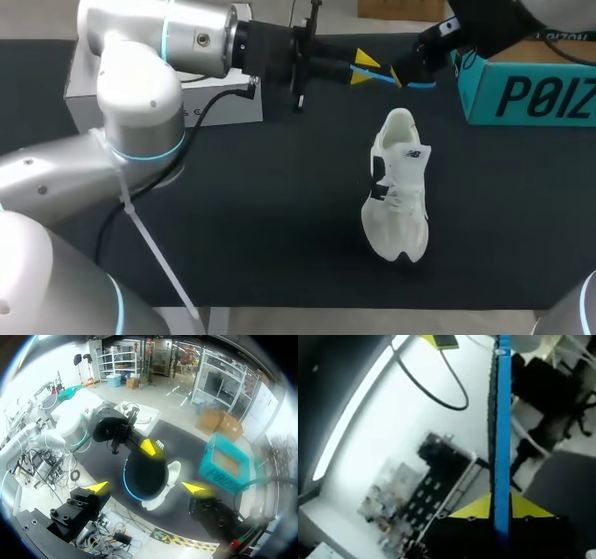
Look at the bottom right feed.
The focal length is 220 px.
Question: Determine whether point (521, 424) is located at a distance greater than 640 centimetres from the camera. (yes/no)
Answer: No

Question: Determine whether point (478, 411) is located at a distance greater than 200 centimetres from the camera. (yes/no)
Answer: Yes

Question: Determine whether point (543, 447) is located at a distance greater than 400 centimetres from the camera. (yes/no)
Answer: No

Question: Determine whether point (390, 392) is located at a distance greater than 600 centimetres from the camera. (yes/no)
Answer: No

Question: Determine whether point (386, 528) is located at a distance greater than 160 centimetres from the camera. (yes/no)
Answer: Yes

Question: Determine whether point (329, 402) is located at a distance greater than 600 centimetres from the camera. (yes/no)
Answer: No

